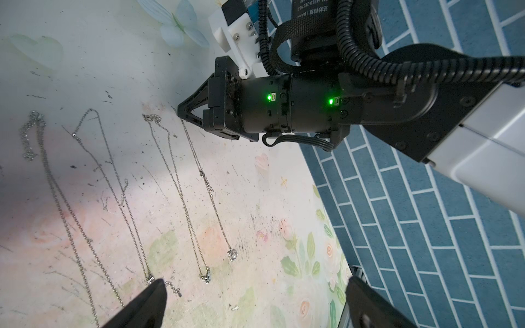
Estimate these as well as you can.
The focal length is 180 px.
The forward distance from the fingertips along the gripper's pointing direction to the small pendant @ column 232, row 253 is 12.5 cm.
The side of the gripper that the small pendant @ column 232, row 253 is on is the left.
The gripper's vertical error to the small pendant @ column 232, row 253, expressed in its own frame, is 12.3 cm down.
